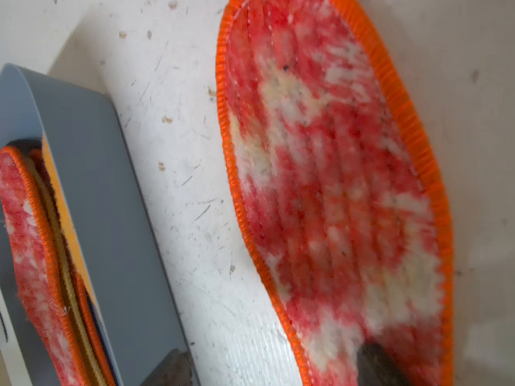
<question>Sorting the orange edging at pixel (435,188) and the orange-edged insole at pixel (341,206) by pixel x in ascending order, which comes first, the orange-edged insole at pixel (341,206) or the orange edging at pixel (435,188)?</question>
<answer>the orange-edged insole</answer>
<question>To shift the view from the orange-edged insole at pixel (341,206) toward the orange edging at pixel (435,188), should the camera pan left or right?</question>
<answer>right</answer>
